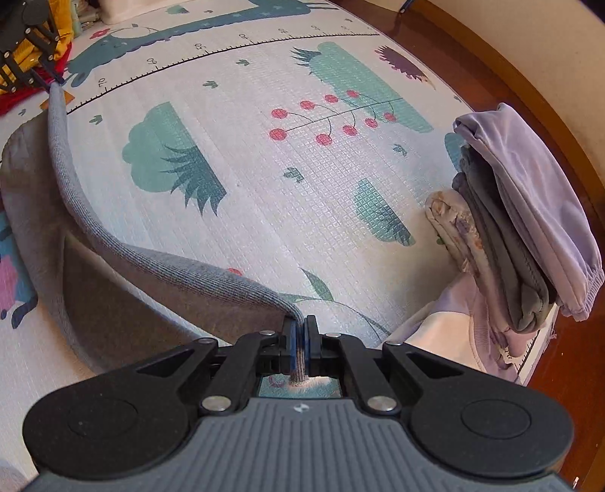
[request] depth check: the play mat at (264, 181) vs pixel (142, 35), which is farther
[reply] Pixel (142, 35).
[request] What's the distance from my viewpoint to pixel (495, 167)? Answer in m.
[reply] 0.239 metres.
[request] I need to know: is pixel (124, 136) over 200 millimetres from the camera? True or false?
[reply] True.
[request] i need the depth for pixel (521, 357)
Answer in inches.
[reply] 12.6 inches.
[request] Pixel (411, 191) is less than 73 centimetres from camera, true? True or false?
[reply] True.
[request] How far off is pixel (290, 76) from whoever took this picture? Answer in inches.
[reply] 17.0 inches.
